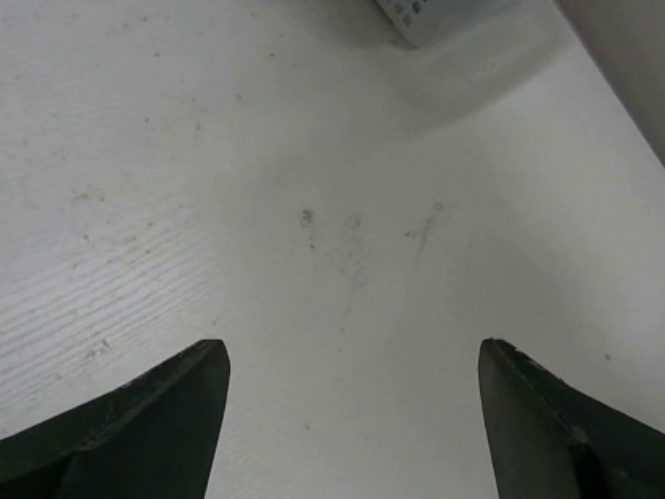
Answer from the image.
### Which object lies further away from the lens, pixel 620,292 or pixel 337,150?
Out of pixel 620,292 and pixel 337,150, the one further from the camera is pixel 620,292.

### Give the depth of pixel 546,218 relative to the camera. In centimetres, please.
Pixel 546,218 has a depth from the camera of 45.8 cm.

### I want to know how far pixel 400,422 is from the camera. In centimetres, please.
The distance from the camera to pixel 400,422 is 33.3 cm.

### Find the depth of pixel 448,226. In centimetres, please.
The camera depth at pixel 448,226 is 40.7 cm.

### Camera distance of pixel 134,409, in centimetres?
The estimated depth of pixel 134,409 from the camera is 9.9 cm.

